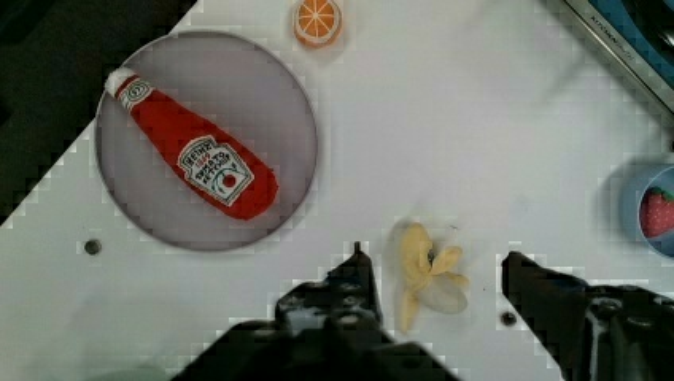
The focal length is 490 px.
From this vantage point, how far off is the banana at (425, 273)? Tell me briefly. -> It's 55.5 cm away.
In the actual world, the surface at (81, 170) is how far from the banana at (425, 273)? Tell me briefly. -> Around 40.4 cm.
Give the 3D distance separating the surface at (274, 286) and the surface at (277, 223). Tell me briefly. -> Straight line: 7.3 cm.
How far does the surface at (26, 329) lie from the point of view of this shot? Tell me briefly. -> Around 55.6 cm.
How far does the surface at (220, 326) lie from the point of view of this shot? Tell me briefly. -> I'd say 55.7 cm.
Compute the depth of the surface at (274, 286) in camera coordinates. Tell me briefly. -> The surface at (274, 286) sits about 56.0 cm away.
